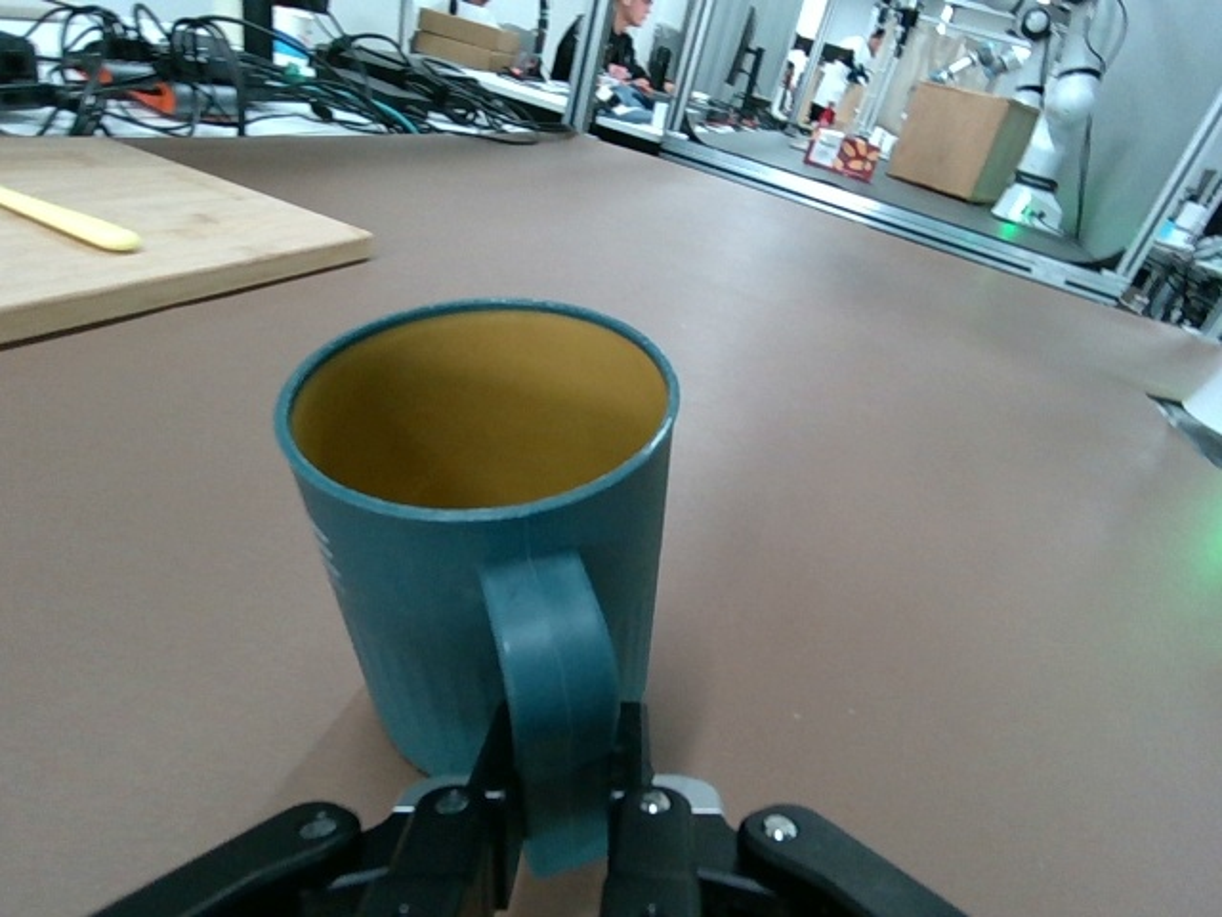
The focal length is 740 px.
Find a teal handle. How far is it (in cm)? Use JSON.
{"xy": [548, 629], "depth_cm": 12.3}
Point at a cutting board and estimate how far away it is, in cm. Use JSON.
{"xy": [218, 237], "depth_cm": 42.9}
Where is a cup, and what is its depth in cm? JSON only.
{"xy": [478, 444], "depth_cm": 19.8}
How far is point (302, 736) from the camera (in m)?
0.184
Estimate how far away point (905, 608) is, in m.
0.299
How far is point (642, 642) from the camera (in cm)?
17.8
